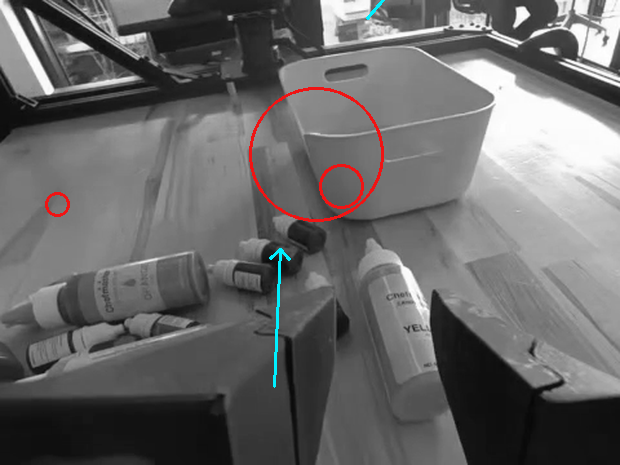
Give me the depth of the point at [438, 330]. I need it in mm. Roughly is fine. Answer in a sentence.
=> Measured from the camera, the point at [438, 330] is 95 mm away.
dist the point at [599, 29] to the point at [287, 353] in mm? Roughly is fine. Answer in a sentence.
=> The direct distance between the point at [599, 29] and the point at [287, 353] works out to 4088 mm.
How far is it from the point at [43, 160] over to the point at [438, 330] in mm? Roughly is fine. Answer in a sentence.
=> distance from the point at [43, 160] to the point at [438, 330] is roughly 550 mm
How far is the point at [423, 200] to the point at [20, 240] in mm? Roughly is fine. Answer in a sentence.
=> The point at [423, 200] and the point at [20, 240] sit about 337 mm from each other.
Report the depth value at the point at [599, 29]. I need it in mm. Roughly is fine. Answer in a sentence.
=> Relative to the camera, the point at [599, 29] sits at a depth of 3056 mm.
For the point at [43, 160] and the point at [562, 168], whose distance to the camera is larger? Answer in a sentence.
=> Depth comparison of the point at [43, 160] and the point at [562, 168]: the farther is the point at [43, 160].
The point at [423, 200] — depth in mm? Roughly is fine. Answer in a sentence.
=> The point at [423, 200] lies at roughly 314 mm from the camera.
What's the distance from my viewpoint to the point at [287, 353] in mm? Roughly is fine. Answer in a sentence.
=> The point at [287, 353] appears at a camera distance of 67 mm.
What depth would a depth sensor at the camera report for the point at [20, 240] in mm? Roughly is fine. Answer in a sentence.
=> The point at [20, 240] lies at roughly 374 mm from the camera.
